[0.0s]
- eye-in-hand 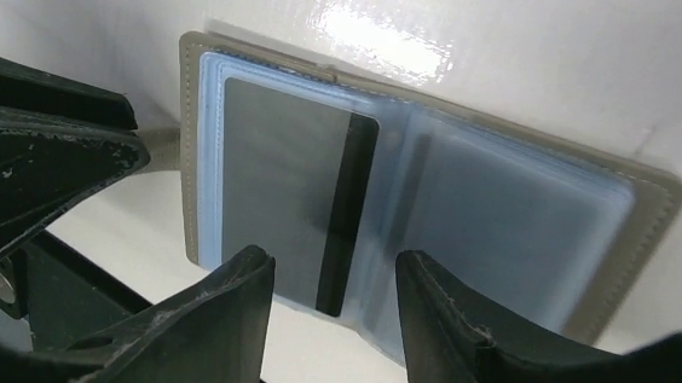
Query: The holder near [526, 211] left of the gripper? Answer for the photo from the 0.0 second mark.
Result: No
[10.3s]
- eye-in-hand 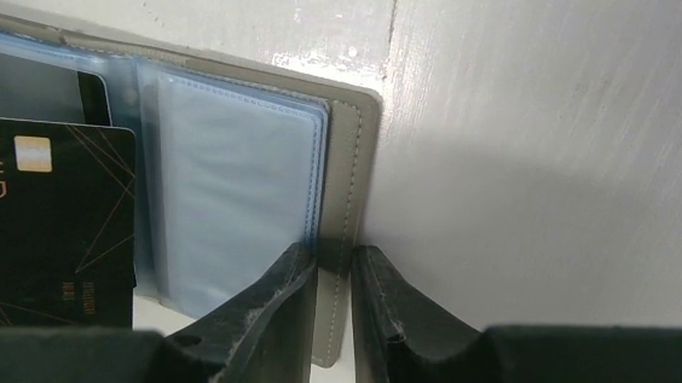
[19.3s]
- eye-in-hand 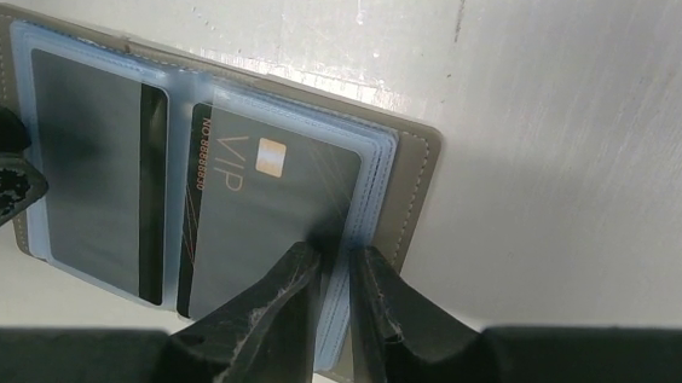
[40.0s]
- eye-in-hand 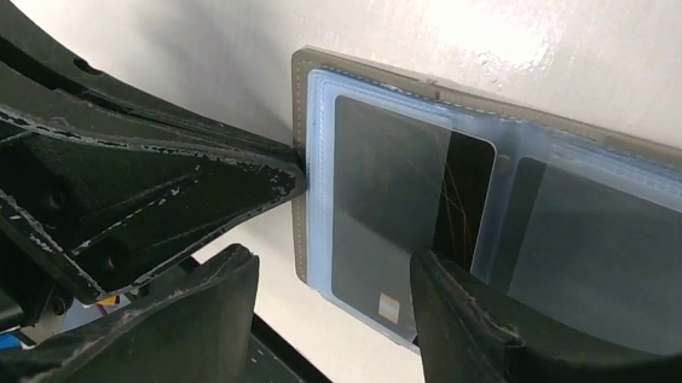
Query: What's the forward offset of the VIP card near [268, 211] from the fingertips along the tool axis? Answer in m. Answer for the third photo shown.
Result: 0.012 meters from the fingertips.
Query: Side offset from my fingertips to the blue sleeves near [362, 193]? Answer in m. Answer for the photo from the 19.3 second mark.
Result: Approximately 0.009 meters right.
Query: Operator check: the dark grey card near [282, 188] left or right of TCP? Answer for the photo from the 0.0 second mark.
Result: Left.
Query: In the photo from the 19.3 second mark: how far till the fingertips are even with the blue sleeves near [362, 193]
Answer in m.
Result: 0.010 meters.
